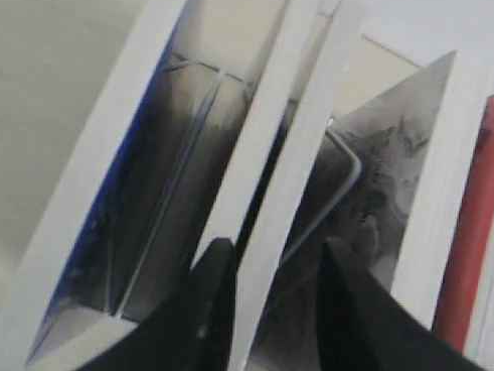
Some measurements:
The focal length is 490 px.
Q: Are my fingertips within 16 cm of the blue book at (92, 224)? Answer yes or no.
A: Yes
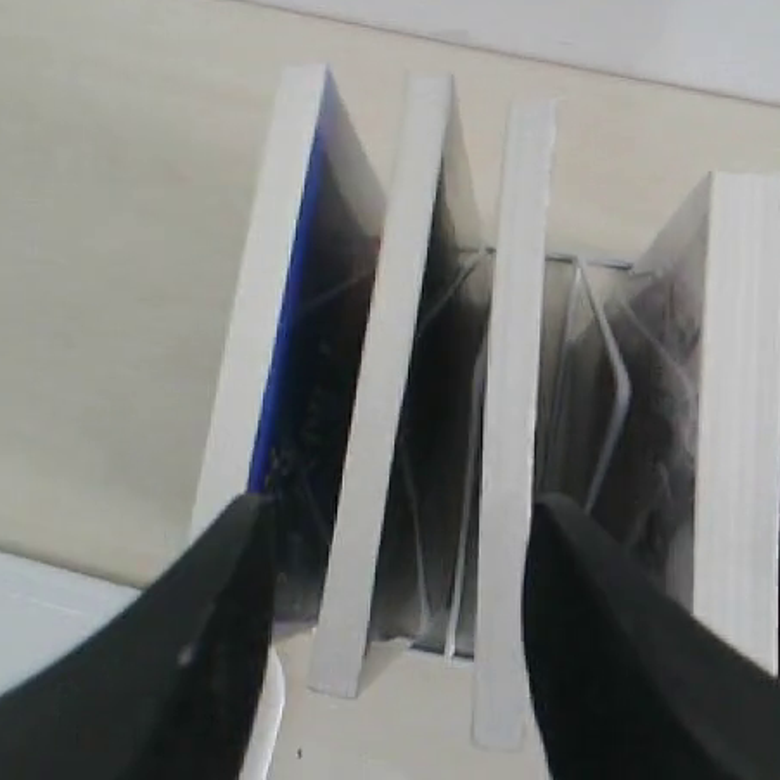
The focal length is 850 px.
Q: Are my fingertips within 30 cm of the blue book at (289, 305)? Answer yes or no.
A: Yes
